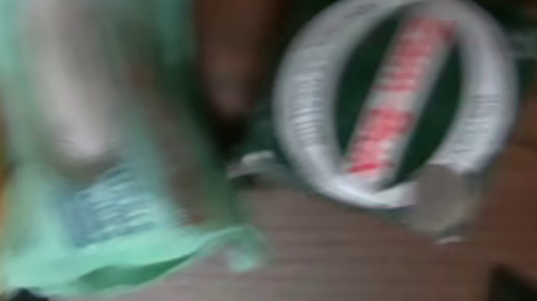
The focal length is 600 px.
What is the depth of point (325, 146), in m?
0.148
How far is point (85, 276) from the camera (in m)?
0.147
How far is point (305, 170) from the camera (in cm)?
14.9
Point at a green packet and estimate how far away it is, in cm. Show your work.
Pixel: (414, 52)
Endpoints: (284, 48), (500, 147)
Span in pixels = √((500 - 284)² + (147 - 48)²) = 238 px
True span ≈ 6.0 cm
Distance from the camera = focal length · true span / span in pixels = 600 · 6.0 / 238 = 15.1 cm
